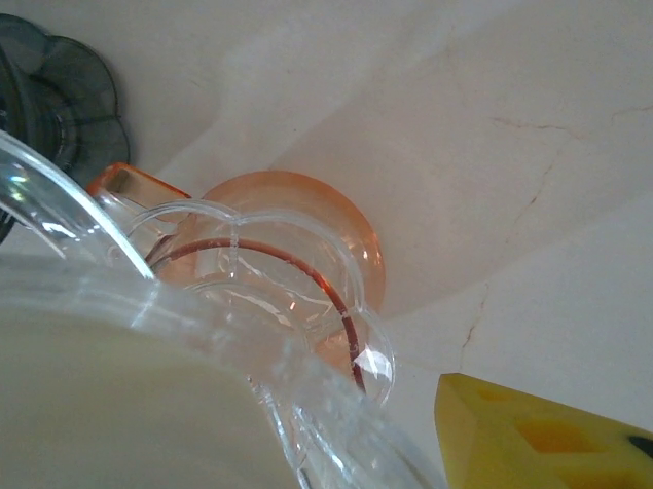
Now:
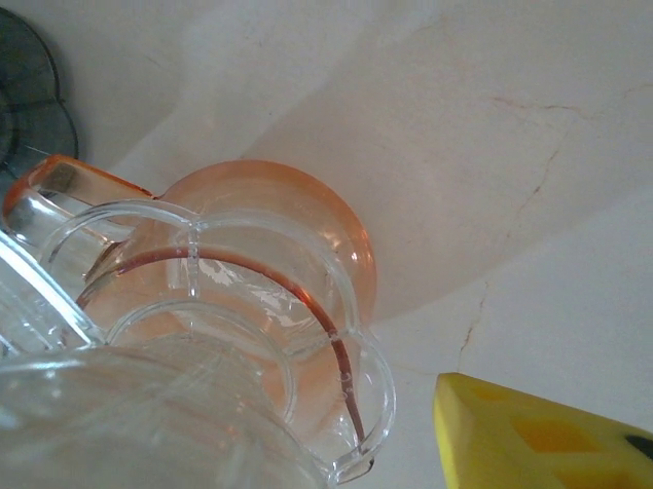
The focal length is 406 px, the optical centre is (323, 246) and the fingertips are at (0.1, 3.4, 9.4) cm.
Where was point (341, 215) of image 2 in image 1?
[355, 219]
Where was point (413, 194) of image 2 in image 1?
[420, 203]
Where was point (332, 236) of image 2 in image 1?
[347, 238]
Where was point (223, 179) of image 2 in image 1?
[254, 186]
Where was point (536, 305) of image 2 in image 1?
[533, 307]
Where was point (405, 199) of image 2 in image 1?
[412, 207]
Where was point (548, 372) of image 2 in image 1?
[545, 371]
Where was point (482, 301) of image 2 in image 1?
[483, 302]
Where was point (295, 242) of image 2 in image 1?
[317, 237]
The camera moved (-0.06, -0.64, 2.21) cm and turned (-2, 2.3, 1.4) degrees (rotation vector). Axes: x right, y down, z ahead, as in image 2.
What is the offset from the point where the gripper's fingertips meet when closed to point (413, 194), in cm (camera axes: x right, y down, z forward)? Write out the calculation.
Same point in image 1: (420, 203)
Lens distortion: small
Corrected for the turn = (420, 203) rotated by (2, -2.3, -1.4) degrees = (402, 187)
Shift in x = 402 - 413 = -11 px
Pixels from centre = 402 - 323 = 79 px
Depth = (focal length * move right - pixels from centre * move ahead) / shift = (406 * (-0.06) - 79 * 2.21) / (-11) = (-24.36 - 174.59) / (-11) = -198.95 / (-11) = 18.1 cm
Right of the camera = (x - centre x) * depth / focal length = (413 - 323) * 18.1 / 406 = 4.0 cm
Down from the camera = (y - centre y) * depth / focal length = (194 - 246) * 18.1 / 406 = -2.3 cm
From the fingertips = (right, down, depth) - fingertips = (4.0, -2.3, 18.1) - (0.1, 3.4, 9.4) = (3.9, -5.7, 8.7) cm
Between the fingers? no
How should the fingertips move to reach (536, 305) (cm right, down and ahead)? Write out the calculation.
Same point in image 1: (533, 307)
Lens distortion: small
Corrected for the turn = (533, 307) rotated by (2, -2.3, -1.4) degrees = (513, 287)
Shift in x = 513 - 536 = -23 px
Pixels from centre = 513 - 323 = 190 px
Depth = (focal length * move right - pixels from centre * move ahead) / shift = (406 * (-0.06) - 190 * 2.21) / (-23) = (-24.36 - 419.9) / (-23) = -444.26 / (-23) = 19.3 cm
Right of the camera = (x - centre x) * depth / focal length = (536 - 323) * 19.3 / 406 = 10.1 cm
Down from the camera = (y - centre y) * depth / focal length = (305 - 246) * 19.3 / 406 = 2.8 cm
From the fingertips = (right, down, depth) - fingertips = (10.1, 2.8, 19.3) - (0.1, 3.4, 9.4) = (10.0, -0.6, 9.9) cm
Between the fingers? no
